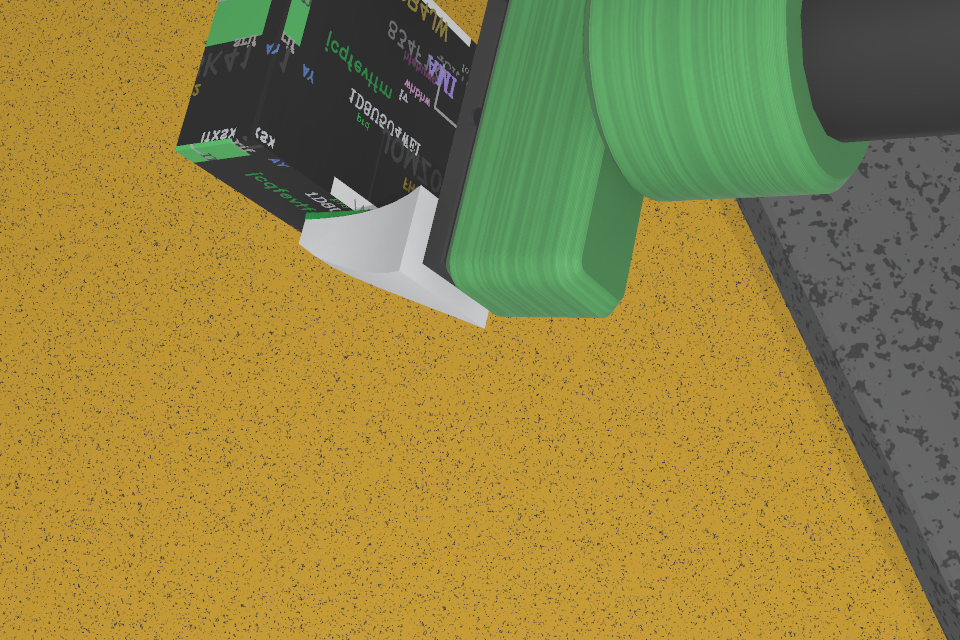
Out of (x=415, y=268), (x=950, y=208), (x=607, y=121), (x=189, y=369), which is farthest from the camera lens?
(x=189, y=369)

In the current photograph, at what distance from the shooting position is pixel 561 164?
0.894 feet

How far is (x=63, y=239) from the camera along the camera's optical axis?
3.732 feet

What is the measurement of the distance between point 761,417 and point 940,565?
70.1cm

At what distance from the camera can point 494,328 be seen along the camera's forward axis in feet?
3.645

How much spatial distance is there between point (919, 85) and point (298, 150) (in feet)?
0.473

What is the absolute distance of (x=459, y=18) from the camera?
1.184 m

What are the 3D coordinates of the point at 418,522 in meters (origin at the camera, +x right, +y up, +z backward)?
(-0.053, -0.174, -1.071)

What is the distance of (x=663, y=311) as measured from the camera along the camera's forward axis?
1112 mm

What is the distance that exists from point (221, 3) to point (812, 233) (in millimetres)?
211

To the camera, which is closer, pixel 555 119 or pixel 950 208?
pixel 555 119

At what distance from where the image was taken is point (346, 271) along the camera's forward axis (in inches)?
12.44

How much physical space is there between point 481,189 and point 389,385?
827 mm

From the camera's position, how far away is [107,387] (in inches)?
43.46

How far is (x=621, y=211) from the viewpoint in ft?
0.917

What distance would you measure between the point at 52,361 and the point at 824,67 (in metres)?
0.978

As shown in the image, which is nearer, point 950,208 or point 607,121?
point 607,121

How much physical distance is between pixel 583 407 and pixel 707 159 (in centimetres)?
84.2

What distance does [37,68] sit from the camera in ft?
3.866

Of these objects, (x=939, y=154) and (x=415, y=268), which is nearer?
(x=415, y=268)

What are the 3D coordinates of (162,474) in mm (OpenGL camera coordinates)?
(-275, -134, -1085)

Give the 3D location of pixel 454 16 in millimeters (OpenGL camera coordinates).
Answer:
(-24, 287, -1184)

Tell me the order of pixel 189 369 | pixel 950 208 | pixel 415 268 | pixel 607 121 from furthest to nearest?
pixel 189 369
pixel 950 208
pixel 415 268
pixel 607 121
